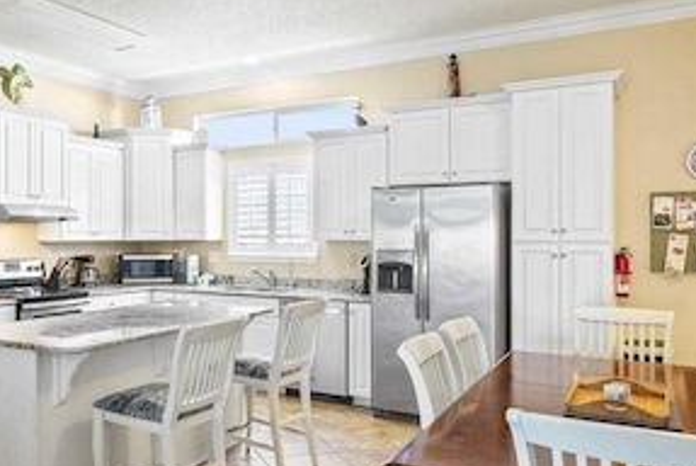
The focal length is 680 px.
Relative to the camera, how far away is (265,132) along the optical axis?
254 inches

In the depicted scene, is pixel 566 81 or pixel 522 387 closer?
pixel 522 387

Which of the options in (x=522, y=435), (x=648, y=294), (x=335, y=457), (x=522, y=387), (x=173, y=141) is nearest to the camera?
(x=522, y=435)

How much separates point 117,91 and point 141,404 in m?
4.48

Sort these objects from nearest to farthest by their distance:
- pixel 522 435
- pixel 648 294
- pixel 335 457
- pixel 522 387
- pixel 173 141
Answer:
pixel 522 435
pixel 522 387
pixel 335 457
pixel 648 294
pixel 173 141

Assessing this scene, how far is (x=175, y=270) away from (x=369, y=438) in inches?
106

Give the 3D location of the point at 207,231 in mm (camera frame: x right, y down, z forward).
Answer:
(-1382, -12, 6364)

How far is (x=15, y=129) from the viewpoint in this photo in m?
4.89

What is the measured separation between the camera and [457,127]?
5.30 meters

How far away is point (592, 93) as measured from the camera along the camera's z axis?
16.1 ft

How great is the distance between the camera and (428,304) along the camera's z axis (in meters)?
5.19

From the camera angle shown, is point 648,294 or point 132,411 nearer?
point 132,411

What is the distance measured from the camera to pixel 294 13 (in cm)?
484

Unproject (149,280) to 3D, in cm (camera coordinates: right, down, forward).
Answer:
(-195, 46, 631)

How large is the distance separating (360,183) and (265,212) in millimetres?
1132

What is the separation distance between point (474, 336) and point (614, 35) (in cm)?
303

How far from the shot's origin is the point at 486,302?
503 centimetres

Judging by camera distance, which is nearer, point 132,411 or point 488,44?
point 132,411

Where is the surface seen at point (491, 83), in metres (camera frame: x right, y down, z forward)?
(1.04, -1.16, 5.57)

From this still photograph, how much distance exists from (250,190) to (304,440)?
2.68 metres

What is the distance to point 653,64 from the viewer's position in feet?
17.0

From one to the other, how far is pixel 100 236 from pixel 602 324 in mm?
4130

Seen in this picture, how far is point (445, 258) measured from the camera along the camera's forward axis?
5.14 m
